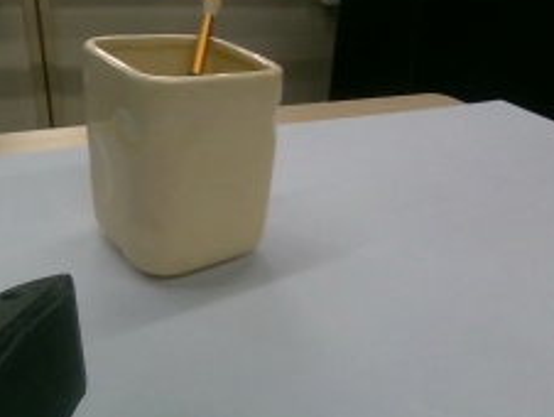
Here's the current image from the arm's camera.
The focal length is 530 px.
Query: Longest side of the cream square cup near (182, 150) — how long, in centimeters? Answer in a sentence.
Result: Along its longest axis, the cream square cup near (182, 150) measures 13.6 cm.
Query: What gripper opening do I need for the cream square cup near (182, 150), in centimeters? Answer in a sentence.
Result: The real width of the cream square cup near (182, 150) is roughly 9.6 cm.
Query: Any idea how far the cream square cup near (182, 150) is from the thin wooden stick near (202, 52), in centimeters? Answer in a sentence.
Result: In the real scene, the cream square cup near (182, 150) and the thin wooden stick near (202, 52) are separated by 8.5 cm, point to point.
